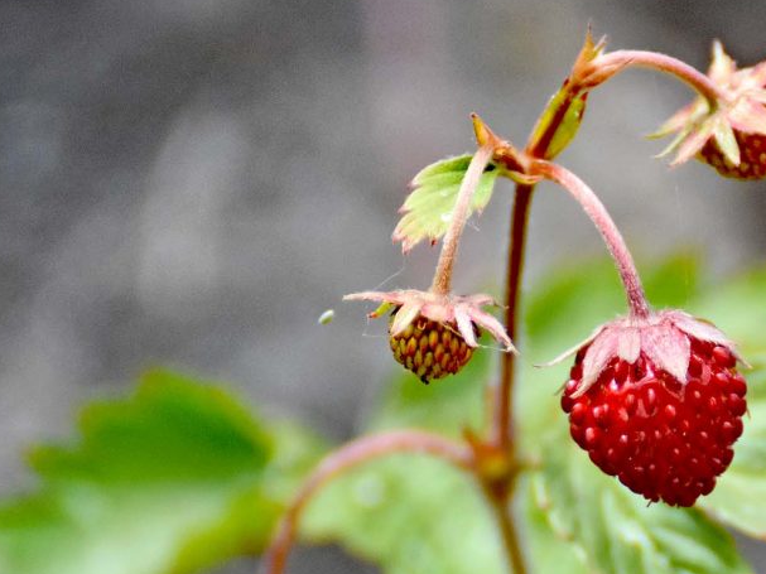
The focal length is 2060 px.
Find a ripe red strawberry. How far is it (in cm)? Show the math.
Pixel: (658, 405)
Edges: (618, 319), (698, 497)
Size in pixels = sqrt((698 - 618)^2 + (497 - 319)^2) = 195 px
Real size: about 1.1 cm
Distance from the camera = focal length * real size / size in pixels = 2060 * 1.1 / 195 = 11.6 cm
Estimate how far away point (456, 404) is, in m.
0.18
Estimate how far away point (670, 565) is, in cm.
13.5
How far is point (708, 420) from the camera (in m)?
0.12
